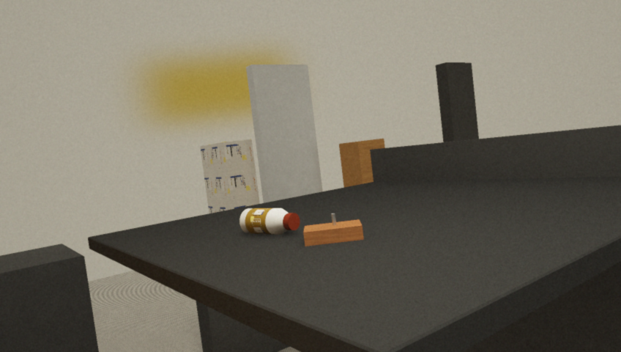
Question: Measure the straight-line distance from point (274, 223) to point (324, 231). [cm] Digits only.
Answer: 13

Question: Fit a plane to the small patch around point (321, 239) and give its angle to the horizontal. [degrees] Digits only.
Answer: 90

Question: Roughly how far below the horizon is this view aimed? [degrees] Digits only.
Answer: 3

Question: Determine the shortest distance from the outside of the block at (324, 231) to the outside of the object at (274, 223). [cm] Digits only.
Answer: 5

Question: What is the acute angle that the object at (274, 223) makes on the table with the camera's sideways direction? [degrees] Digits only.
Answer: 41

